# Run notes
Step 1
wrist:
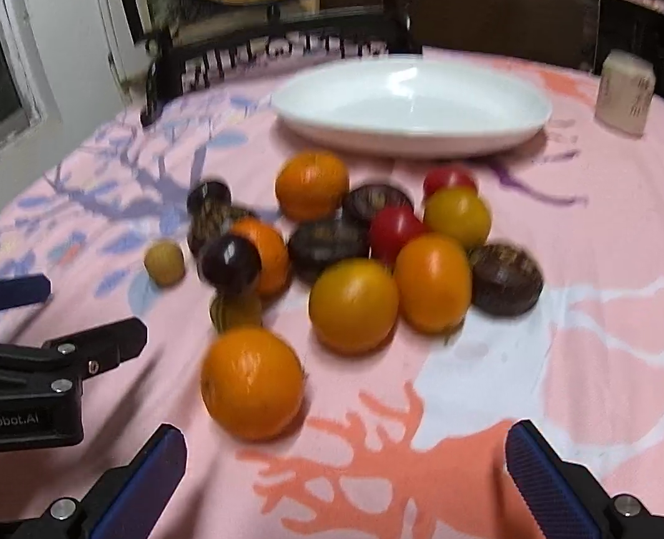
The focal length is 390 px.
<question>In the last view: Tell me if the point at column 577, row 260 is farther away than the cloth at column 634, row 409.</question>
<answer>Yes.</answer>
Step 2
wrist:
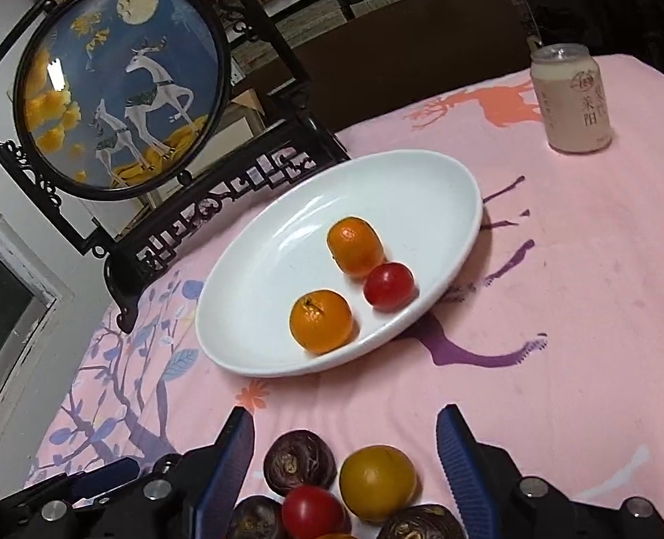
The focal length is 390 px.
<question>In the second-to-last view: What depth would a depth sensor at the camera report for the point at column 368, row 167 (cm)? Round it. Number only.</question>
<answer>27</answer>
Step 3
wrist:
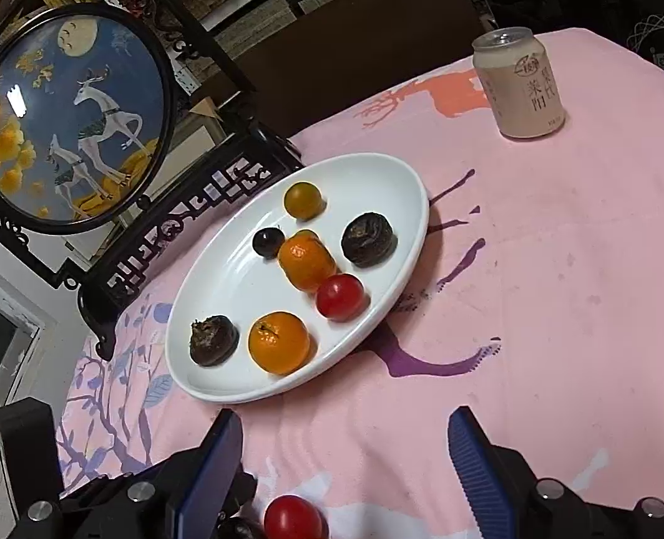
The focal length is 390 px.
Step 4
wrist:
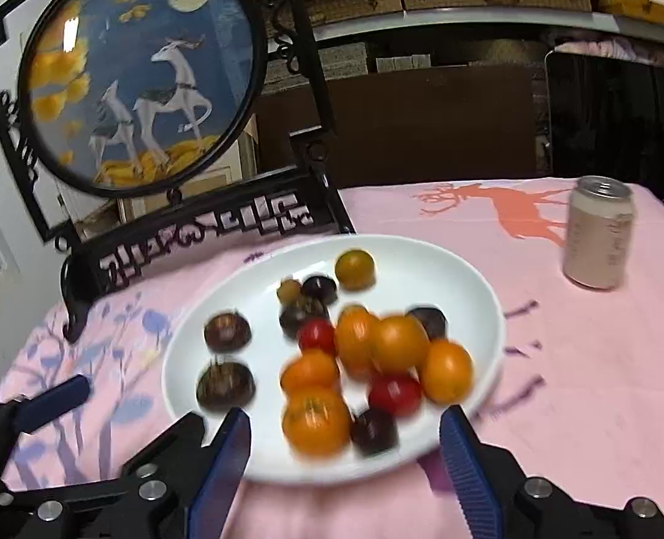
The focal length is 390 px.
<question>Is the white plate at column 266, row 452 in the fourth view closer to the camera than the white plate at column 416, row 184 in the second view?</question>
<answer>Yes.</answer>
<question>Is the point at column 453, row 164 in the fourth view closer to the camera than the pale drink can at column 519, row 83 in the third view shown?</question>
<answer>No.</answer>
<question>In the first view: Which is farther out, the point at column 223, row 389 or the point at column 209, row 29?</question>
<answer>point at column 209, row 29</answer>
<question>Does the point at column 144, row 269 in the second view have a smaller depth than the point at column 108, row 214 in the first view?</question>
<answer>No.</answer>
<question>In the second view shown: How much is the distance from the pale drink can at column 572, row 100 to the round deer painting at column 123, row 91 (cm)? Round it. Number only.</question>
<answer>49</answer>
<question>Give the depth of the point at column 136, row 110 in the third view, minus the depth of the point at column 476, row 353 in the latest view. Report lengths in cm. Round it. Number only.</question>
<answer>16</answer>
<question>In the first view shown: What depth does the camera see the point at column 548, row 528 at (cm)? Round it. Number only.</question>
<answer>7</answer>
